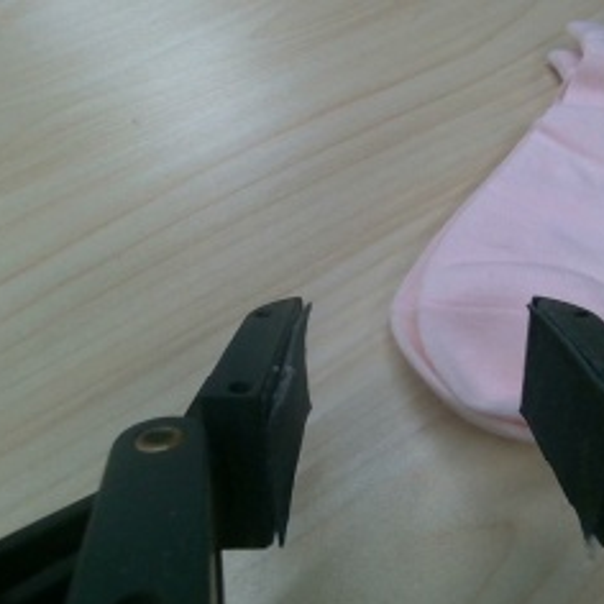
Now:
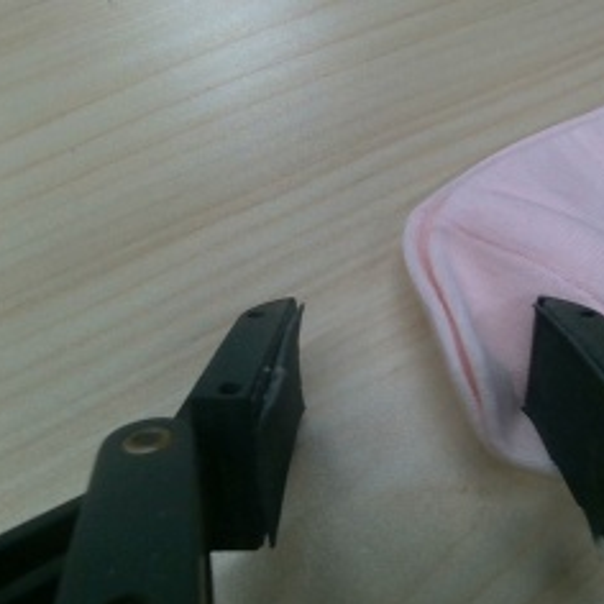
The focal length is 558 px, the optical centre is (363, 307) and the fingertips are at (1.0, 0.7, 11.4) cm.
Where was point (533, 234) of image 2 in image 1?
[497, 286]
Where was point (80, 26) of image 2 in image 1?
[108, 144]
